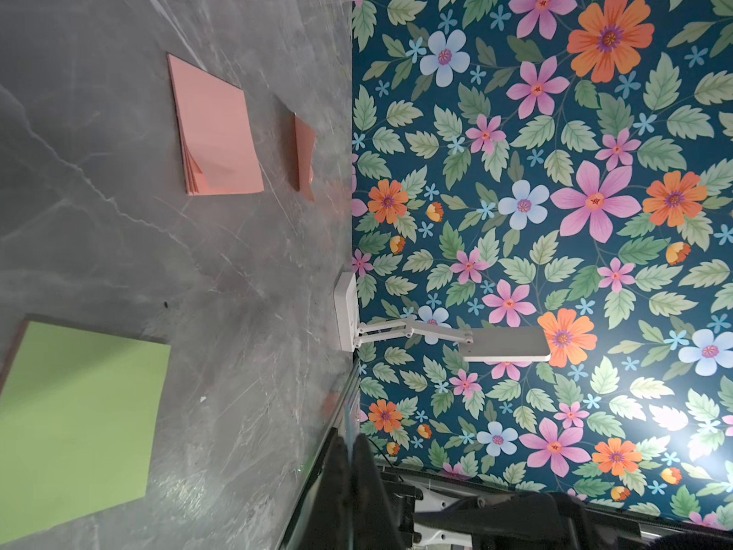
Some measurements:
<question>Tell me the distance between the camera and the point at (104, 396).</question>
<answer>roughly 14.9 cm</answer>
<question>which of the point at (63, 264) and the point at (659, 74) does the camera see from farther away</question>
<answer>the point at (659, 74)</answer>
<question>Does the point at (50, 233) or the point at (389, 361) sit farther from the camera?</question>
<answer>the point at (389, 361)</answer>
<question>What is the depth value of the point at (108, 319)?</question>
<answer>roughly 15.2 cm</answer>
<question>What distance separates the point at (306, 295) from the camera?</question>
<answer>roughly 40.9 cm</answer>
